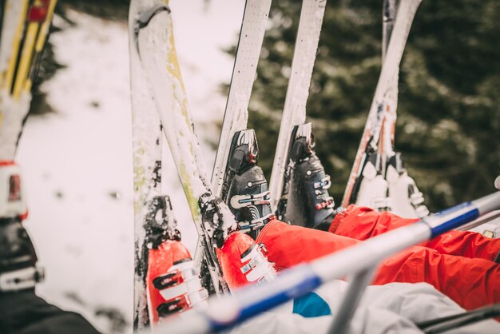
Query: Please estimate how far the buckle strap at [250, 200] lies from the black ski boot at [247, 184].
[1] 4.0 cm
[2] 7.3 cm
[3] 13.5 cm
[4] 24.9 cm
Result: 1
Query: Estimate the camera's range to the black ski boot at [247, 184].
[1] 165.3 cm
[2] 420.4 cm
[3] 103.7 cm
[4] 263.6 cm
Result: 3
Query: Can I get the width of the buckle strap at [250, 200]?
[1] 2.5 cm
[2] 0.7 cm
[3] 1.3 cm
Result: 1
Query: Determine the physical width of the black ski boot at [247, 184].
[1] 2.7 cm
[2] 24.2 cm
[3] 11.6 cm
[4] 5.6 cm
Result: 3
